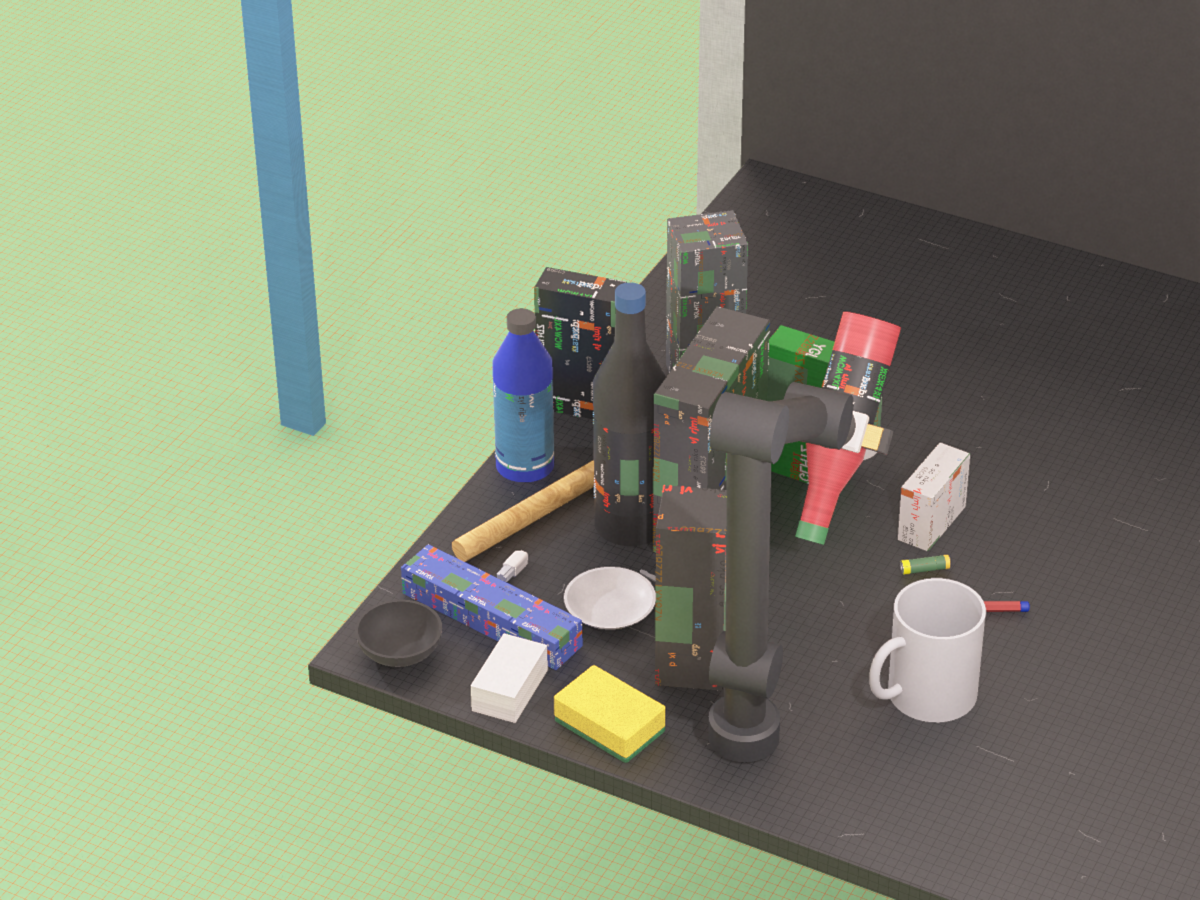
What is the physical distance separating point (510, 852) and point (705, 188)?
3.525 ft

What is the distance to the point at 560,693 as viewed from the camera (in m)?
2.906

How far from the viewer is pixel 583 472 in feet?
10.444

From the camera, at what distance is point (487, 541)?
10.200 ft

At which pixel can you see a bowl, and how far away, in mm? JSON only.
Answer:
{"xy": [610, 597], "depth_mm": 3059}

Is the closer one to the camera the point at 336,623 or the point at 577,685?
the point at 577,685

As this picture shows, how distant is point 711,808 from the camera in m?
2.831

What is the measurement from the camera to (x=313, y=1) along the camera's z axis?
18.506 ft

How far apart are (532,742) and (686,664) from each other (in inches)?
6.75

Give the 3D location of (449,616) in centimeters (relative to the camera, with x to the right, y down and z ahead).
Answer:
(-15.3, 16.9, 304.3)

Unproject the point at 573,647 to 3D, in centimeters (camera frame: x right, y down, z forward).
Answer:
(-2.7, 19.8, 299.3)

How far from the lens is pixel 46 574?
4367 mm

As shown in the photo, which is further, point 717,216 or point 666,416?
point 717,216

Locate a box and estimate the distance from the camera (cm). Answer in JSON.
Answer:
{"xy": [933, 496], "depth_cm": 307.4}

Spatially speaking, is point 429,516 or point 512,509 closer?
point 512,509

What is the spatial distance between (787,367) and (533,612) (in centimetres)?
38.5

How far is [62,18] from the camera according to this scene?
5599mm

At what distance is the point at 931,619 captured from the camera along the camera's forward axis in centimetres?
294.9

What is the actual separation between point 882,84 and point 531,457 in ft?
2.279
